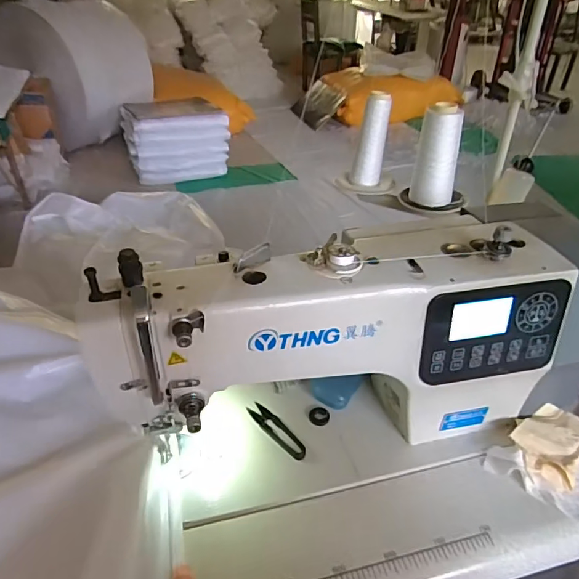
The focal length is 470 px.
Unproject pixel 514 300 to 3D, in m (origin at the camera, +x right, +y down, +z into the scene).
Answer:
(0.213, 0.010, 0.446)

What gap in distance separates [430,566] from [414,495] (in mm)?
71

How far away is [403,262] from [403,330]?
6.5 centimetres

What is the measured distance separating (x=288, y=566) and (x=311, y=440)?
140 mm

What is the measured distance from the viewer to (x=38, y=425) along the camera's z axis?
1.851 feet

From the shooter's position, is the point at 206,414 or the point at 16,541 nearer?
the point at 16,541

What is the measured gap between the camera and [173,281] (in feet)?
1.368

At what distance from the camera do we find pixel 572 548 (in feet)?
1.553

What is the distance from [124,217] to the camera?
186.8 centimetres

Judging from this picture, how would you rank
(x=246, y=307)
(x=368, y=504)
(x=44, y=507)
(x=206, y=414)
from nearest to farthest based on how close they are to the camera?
(x=246, y=307), (x=44, y=507), (x=368, y=504), (x=206, y=414)

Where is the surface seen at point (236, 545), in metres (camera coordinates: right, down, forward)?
(-0.051, 0.250, 0.461)

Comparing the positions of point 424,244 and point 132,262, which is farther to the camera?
point 424,244

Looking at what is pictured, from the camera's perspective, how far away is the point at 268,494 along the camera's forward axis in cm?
50.7

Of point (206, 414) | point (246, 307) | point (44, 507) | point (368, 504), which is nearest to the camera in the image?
point (246, 307)

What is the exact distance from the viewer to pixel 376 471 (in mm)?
532

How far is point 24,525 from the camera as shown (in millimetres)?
431

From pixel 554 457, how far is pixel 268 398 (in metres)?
0.336

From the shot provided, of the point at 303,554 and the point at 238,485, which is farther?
the point at 238,485

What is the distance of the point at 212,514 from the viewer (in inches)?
19.11

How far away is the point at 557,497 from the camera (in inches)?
19.78

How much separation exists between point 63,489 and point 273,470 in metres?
0.215

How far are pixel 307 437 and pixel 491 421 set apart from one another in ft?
0.727

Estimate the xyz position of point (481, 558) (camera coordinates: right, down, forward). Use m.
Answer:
(0.186, 0.261, 0.458)
